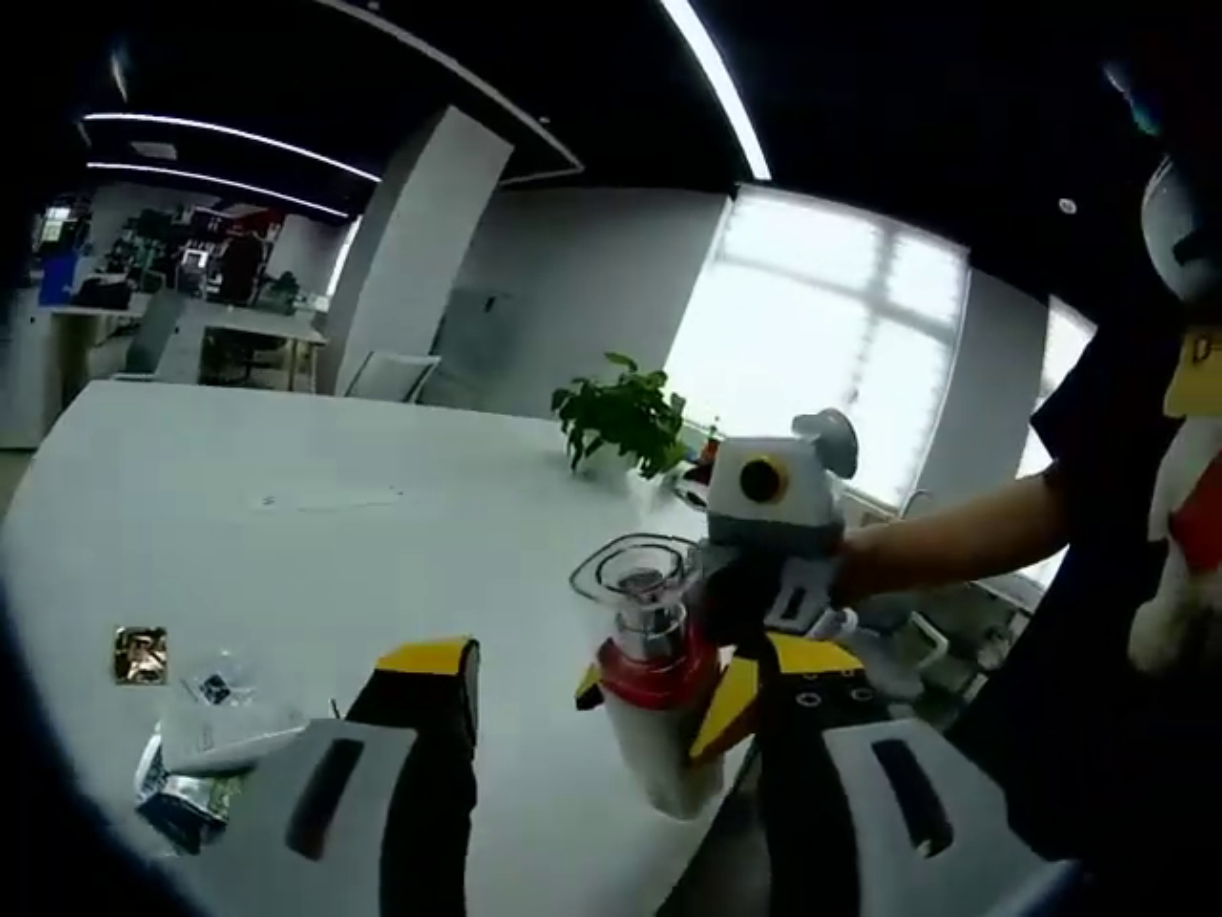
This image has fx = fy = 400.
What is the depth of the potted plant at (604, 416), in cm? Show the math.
True size ~ 33.4 cm
Opposite edges: (560, 418), (680, 414)
Size in pixels = sqrt((680 - 560)**2 + (418 - 414)**2) = 120 px
Depth = focal length * true size / size in pixels = 400 * 33.4 / 120 = 111.3 cm
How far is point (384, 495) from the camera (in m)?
0.557
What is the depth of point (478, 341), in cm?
340.5
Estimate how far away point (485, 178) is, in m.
2.461
